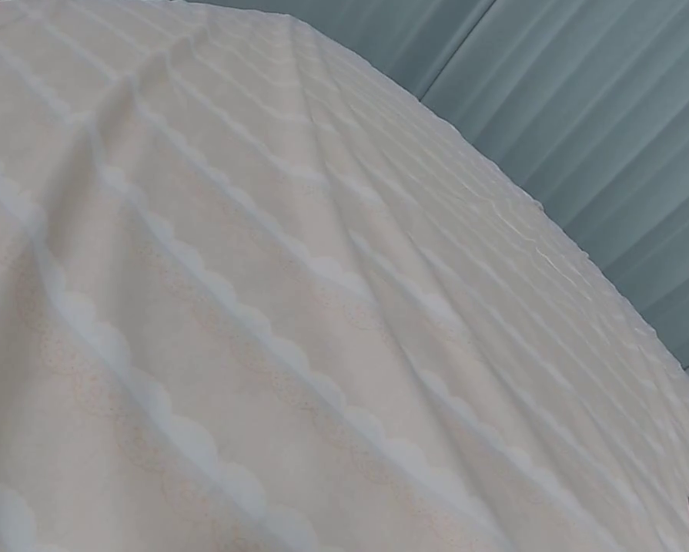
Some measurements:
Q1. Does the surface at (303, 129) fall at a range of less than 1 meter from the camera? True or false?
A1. true

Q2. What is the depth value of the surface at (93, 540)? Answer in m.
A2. about 0.106 meters

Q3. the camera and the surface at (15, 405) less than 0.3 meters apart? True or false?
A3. true

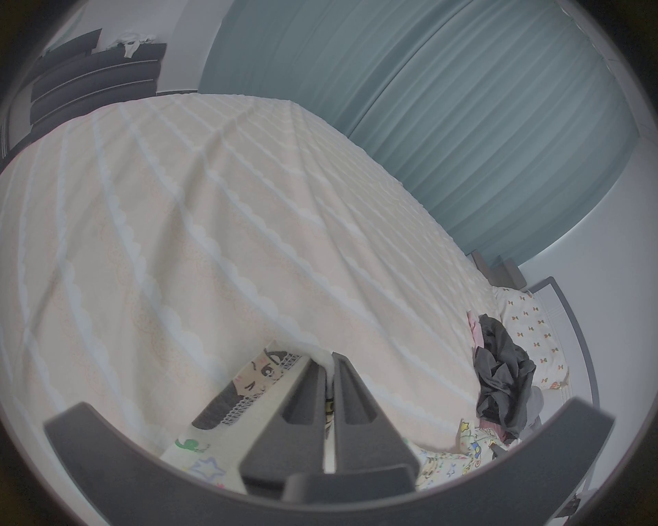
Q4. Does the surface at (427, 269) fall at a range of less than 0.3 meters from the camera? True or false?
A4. false

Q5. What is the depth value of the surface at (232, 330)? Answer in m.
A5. about 0.142 meters

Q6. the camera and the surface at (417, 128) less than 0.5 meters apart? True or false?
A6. false

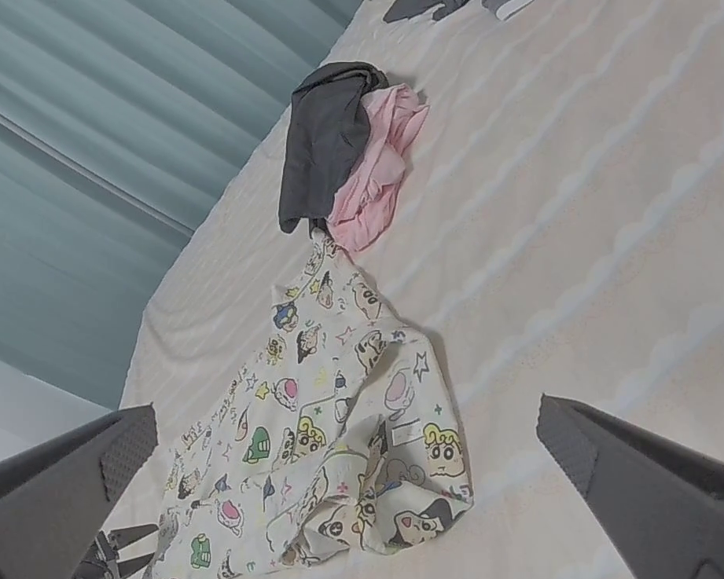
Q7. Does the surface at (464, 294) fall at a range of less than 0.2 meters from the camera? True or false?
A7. false

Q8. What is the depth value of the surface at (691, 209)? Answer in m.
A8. about 0.222 meters

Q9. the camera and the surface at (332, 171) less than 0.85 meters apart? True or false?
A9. true

